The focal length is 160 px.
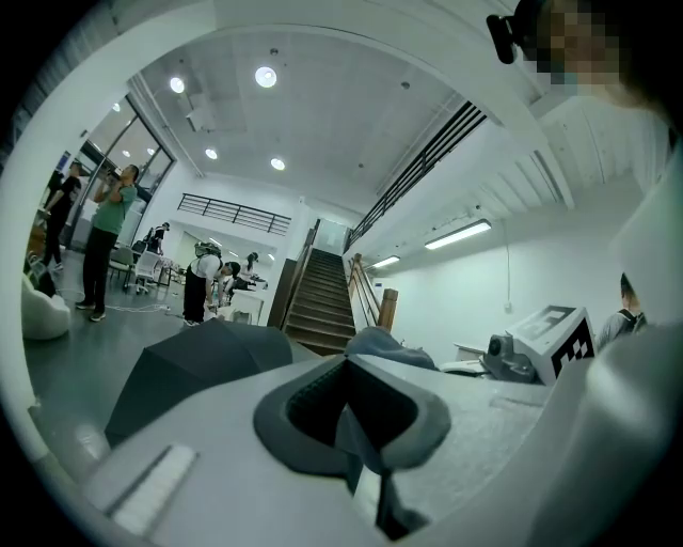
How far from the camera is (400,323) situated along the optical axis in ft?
11.795

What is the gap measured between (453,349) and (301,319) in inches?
99.06

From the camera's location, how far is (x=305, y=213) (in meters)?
2.170

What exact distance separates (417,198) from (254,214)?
5.723 meters

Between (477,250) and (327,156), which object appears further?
(327,156)

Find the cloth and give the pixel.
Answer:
[386, 344]

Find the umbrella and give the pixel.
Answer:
[197,363]

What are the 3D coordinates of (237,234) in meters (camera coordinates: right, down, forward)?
(-3.974, -1.488, 5.285)

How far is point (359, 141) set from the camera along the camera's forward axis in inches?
159.60

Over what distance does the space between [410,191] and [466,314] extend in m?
2.127

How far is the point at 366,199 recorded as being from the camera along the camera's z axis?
6370mm

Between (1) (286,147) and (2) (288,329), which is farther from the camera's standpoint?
(1) (286,147)

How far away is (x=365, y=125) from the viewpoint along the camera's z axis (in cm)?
350.4

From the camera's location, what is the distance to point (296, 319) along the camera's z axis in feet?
8.426

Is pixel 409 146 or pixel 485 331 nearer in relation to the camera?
pixel 485 331

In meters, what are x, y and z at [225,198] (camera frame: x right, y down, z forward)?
(-4.715, -3.037, 5.231)

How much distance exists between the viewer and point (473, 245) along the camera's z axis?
7.490 feet

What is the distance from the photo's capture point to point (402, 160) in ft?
13.934

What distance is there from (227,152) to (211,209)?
233.2 centimetres
